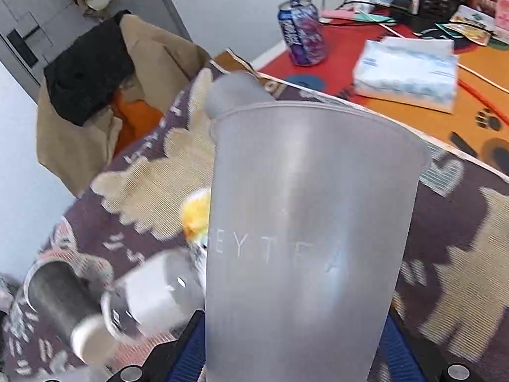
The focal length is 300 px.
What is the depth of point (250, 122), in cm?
9.1
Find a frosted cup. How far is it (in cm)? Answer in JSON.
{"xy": [313, 192], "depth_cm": 8.7}
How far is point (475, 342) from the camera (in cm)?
22.2
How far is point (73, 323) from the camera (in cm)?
25.4
